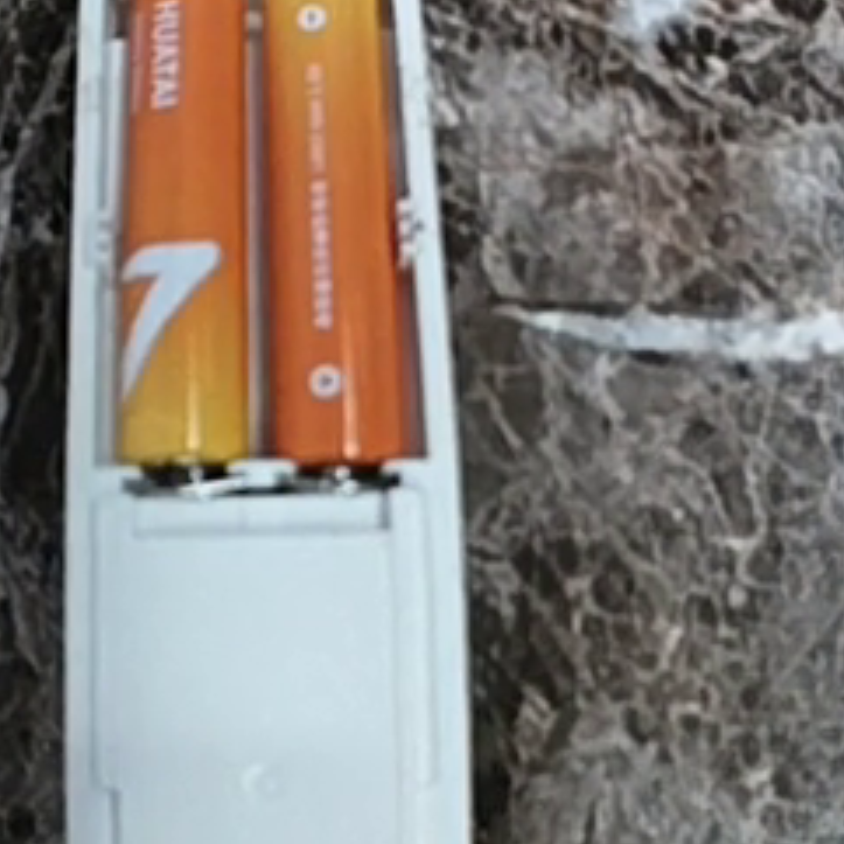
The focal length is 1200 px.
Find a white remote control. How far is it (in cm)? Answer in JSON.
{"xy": [267, 768], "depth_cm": 8.1}
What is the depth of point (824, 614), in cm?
10.6
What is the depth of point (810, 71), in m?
0.113
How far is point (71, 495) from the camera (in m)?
0.088
